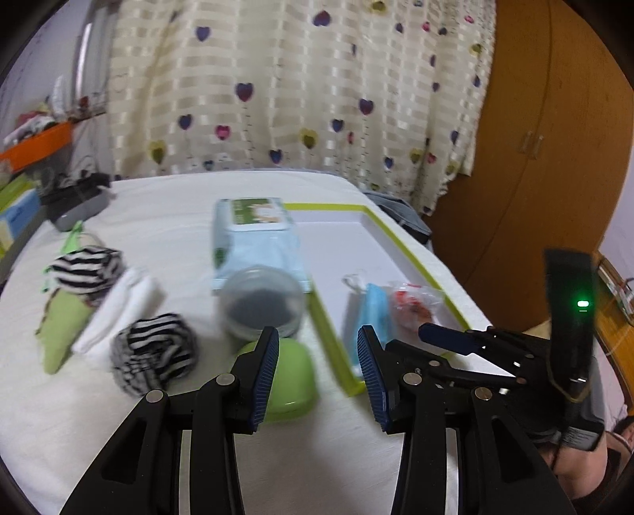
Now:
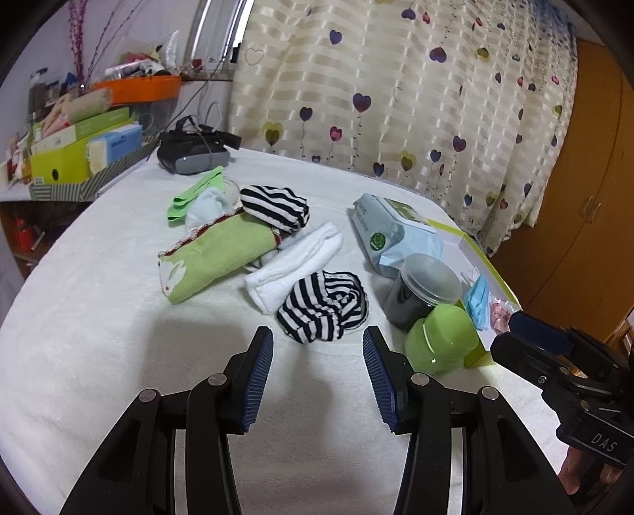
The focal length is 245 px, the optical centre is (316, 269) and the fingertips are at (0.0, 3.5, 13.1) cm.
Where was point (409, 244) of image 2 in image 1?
[243, 256]
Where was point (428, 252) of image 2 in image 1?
[271, 259]
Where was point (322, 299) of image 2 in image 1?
[131, 356]
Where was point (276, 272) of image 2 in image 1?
[93, 337]
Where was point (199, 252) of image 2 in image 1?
[48, 328]
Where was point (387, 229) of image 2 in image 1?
[223, 243]
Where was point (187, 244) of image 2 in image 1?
[44, 321]
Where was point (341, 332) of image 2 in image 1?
[163, 384]
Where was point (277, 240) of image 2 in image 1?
[88, 304]
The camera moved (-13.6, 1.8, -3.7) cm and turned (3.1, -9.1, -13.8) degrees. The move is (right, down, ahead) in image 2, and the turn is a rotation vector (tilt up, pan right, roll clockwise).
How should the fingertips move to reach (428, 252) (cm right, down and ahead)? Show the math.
In image 1: (271, 259)
Lens distortion: too large to triangulate
Depth ≈ 27.1 cm
Right of the camera ≈ 13.4 cm
Down from the camera ≈ -2.0 cm
Offset = (right, down, depth) - fingertips = (13.4, -2.0, 27.1) - (0.0, 3.5, 13.1) = (13.4, -5.5, 14.0) cm
Is that point where the fingertips would close? no
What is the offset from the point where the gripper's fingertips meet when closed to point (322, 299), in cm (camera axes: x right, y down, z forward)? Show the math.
In image 1: (131, 356)
Lens distortion: too large to triangulate
Depth ≈ 19.4 cm
Right of the camera = (x - centre x) · depth / focal length = (322 - 316) · 19.4 / 245 = 0.5 cm
Down from the camera = (y - centre y) · depth / focal length = (299 - 269) · 19.4 / 245 = 2.4 cm
Offset = (right, down, depth) - fingertips = (0.5, 2.4, 19.4) - (0.0, 3.5, 13.1) = (0.5, -1.1, 6.3) cm
Is that point where the fingertips would close? no
